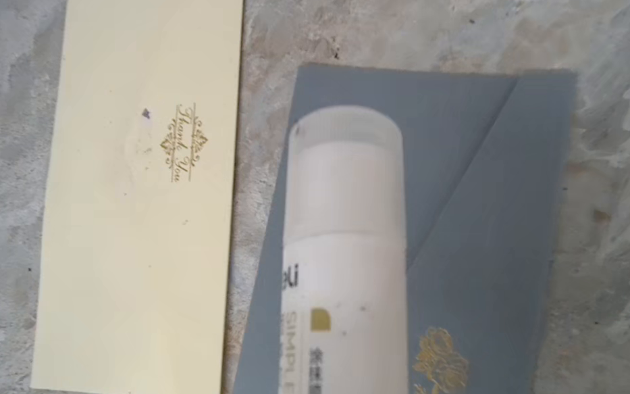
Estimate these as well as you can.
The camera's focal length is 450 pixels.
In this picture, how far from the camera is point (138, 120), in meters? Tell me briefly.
The estimated depth of point (138, 120) from the camera is 0.236 metres.

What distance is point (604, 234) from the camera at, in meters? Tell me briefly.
The estimated depth of point (604, 234) from the camera is 0.151 metres.

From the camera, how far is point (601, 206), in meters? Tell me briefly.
Point (601, 206) lies at roughly 0.154 metres from the camera.

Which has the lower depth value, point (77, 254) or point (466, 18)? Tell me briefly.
Of point (77, 254) and point (466, 18), the one in front from the camera's view is point (466, 18).

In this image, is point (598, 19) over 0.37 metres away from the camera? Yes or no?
No.

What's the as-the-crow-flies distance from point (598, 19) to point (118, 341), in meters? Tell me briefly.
Going straight from point (598, 19) to point (118, 341) covers 0.234 metres.

